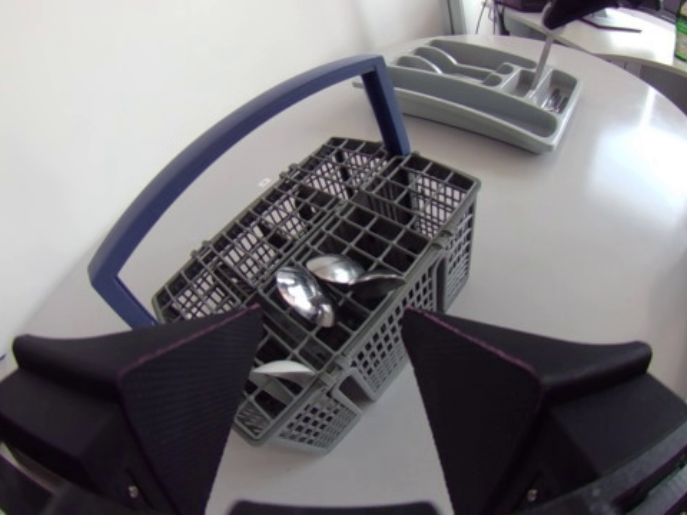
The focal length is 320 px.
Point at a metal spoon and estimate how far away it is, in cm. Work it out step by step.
Location: (304, 295)
Edges: (279, 269), (334, 324)
Span in pixels = sqrt((334 - 279)^2 + (324 - 269)^2) = 78 px
Actual span ≈ 3.9 cm
Distance = focal length * actual span / span in pixels = 320 * 3.9 / 78 = 16.0 cm
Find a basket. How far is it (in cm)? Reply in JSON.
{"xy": [367, 202], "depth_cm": 23.1}
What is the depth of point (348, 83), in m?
0.68
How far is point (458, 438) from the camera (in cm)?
6.1
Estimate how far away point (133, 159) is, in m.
0.57
